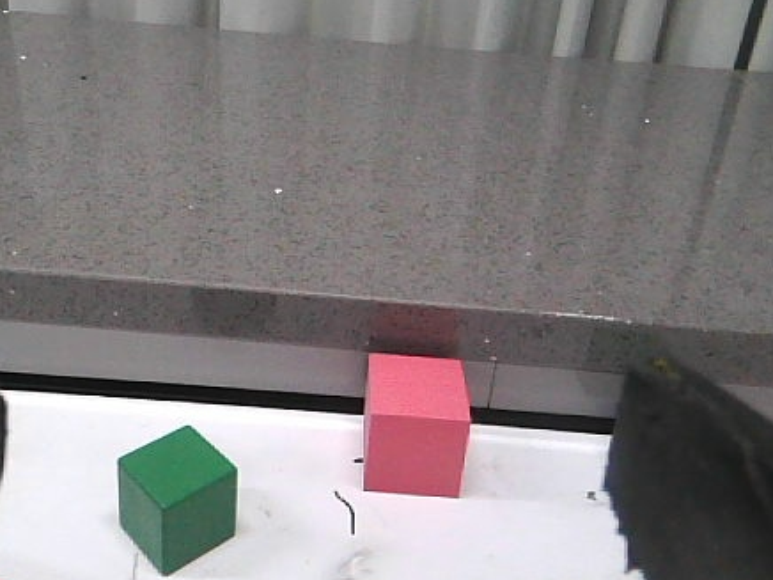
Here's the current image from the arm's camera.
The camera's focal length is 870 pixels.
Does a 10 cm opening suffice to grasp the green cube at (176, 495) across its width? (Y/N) Y.
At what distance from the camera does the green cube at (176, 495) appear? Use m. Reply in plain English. The green cube at (176, 495) has a depth from the camera of 0.455 m.
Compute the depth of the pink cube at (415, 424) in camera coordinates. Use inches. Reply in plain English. From the lens, the pink cube at (415, 424) is about 20.0 in away.
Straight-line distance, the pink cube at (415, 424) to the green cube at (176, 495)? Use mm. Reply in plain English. Straight-line distance, the pink cube at (415, 424) to the green cube at (176, 495): 143 mm.
